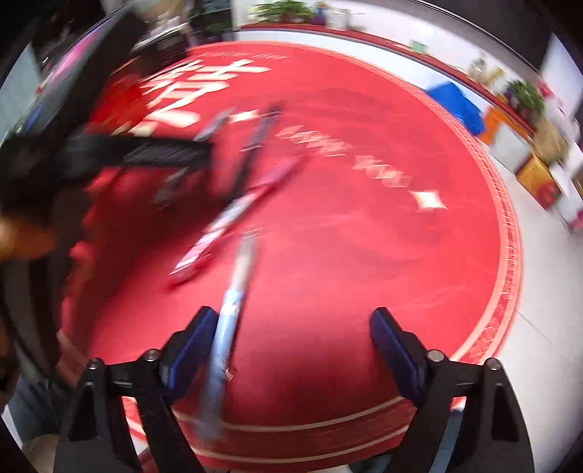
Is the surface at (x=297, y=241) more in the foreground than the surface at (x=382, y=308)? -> nope
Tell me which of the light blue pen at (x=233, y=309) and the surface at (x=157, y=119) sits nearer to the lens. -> the light blue pen at (x=233, y=309)
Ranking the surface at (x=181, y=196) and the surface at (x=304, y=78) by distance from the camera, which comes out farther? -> the surface at (x=304, y=78)
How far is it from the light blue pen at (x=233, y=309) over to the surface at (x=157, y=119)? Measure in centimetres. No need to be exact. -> approximately 26 cm
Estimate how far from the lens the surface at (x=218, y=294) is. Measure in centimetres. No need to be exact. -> approximately 12 cm
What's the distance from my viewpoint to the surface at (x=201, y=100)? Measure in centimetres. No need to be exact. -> approximately 23 cm
